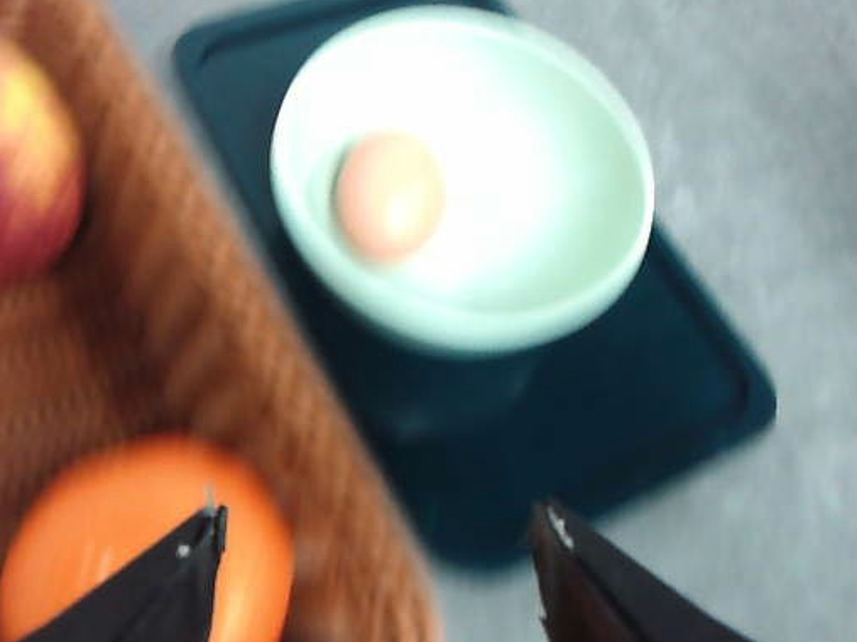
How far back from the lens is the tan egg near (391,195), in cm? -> The tan egg near (391,195) is at a depth of 29.5 centimeters.
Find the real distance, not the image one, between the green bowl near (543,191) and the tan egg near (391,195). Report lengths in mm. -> The Euclidean distance from the green bowl near (543,191) to the tan egg near (391,195) measures 71 millimeters.
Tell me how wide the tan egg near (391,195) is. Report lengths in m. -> The physical width of the tan egg near (391,195) comes out to 0.044 meters.
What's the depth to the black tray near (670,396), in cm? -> Looking through the camera, the black tray near (670,396) is about 31.6 centimeters away.
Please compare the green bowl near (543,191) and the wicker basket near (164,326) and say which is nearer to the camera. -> Of the wicker basket near (164,326) and the green bowl near (543,191), the one nearer the lens is the wicker basket.
